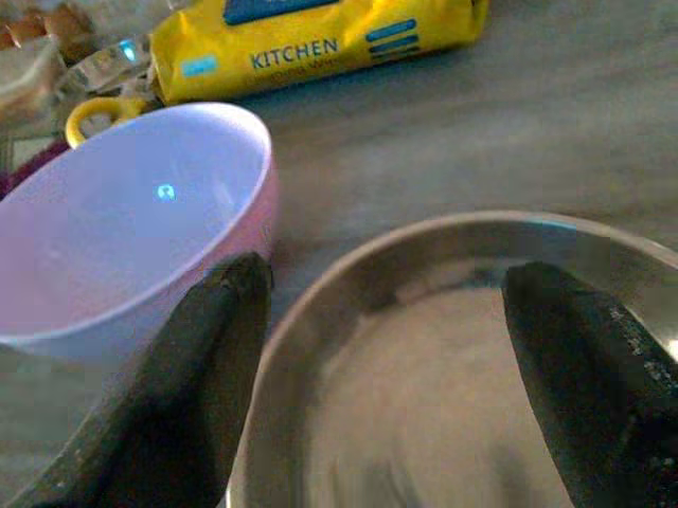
Pixel [673, 206] vs pixel [63, 340], which is nearer the lens?

pixel [63, 340]

Based on this photo, what's the distance between pixel [624, 331] and pixel [63, 340]?

14.8 cm

does the camera sit more than 11 cm from pixel [367, 359]
True or false?

true

